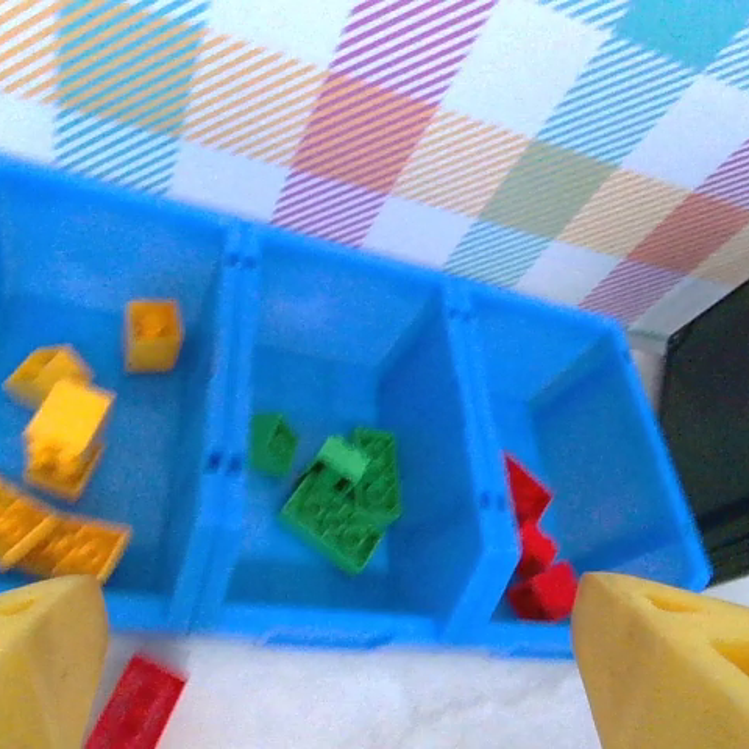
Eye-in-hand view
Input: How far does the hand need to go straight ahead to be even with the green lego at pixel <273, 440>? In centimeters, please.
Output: 28.4
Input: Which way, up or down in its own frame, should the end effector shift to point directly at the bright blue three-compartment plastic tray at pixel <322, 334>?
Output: down
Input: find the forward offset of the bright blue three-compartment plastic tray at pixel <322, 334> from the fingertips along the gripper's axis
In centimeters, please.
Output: 36.9
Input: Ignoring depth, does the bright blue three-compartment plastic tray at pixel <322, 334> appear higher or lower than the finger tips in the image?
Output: higher
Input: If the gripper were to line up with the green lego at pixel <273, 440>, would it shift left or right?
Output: left
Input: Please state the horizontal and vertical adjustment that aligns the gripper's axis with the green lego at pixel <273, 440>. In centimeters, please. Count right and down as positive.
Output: -4.0, 14.8
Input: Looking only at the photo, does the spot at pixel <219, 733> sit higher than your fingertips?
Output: no
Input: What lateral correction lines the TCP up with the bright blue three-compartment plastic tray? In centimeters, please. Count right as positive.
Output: -0.8
